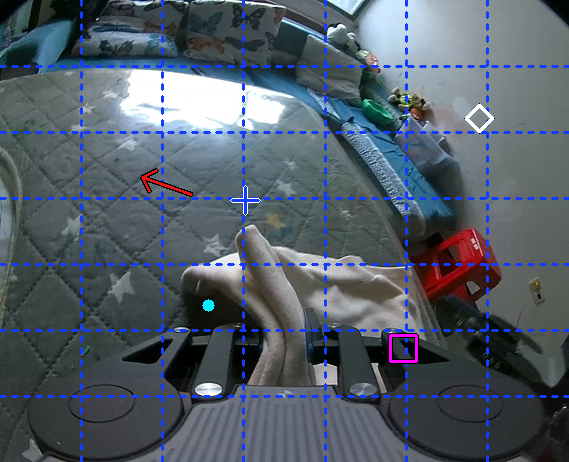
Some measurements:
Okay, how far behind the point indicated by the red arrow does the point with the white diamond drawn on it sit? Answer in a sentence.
Compared with the point indicated by the red arrow, the point with the white diamond drawn on it is farther from the lens by 44.0 inches.
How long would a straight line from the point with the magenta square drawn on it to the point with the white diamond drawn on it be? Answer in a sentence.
The point with the magenta square drawn on it and the point with the white diamond drawn on it are 82.1 inches apart.
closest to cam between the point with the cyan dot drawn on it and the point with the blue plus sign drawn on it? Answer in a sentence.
Of the point with the cyan dot drawn on it and the point with the blue plus sign drawn on it, the shallower in depth is the point with the cyan dot drawn on it.
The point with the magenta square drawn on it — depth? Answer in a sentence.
The distance between the lens and the point with the magenta square drawn on it is 3.2 inches.
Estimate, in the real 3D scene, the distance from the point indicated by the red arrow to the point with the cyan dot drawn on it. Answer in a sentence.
A straight line from the point indicated by the red arrow to the point with the cyan dot drawn on it would be 5.4 inches long.
